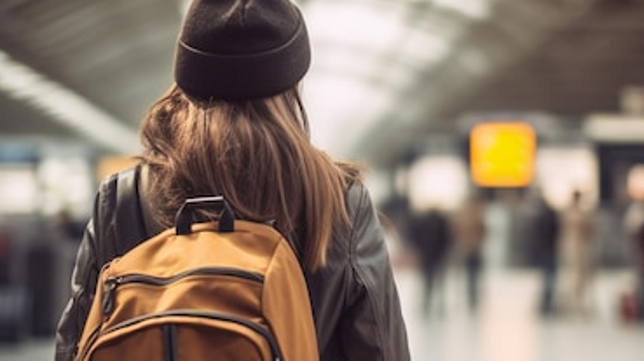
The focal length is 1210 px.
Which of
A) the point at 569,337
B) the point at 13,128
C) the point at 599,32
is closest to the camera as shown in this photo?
the point at 569,337

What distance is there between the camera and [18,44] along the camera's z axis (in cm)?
3347

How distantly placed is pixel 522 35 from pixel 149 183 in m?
34.4

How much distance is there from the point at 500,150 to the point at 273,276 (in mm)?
19858

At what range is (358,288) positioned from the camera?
199 cm

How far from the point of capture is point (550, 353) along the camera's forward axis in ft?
38.0

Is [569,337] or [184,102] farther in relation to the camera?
[569,337]

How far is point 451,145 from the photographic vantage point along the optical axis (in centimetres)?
2860

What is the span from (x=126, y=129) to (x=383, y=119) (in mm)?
14801

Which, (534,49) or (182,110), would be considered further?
(534,49)

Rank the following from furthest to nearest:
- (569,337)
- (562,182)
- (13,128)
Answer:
(13,128) > (562,182) > (569,337)

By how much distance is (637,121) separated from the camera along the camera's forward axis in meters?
27.2

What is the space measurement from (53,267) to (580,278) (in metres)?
7.29

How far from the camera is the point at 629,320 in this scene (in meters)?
15.5

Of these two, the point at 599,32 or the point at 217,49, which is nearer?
the point at 217,49

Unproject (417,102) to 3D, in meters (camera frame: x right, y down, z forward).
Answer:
(4.51, -3.68, 56.91)

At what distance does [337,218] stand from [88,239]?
45 centimetres

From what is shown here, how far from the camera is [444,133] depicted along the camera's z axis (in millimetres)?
29160

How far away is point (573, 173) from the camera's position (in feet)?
89.5

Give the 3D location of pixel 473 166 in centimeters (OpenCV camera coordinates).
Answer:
(272, -25, 2166)

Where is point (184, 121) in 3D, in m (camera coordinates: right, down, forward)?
(-0.23, -0.10, 2.04)

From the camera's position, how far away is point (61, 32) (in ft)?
115

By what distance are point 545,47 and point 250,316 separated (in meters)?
35.5
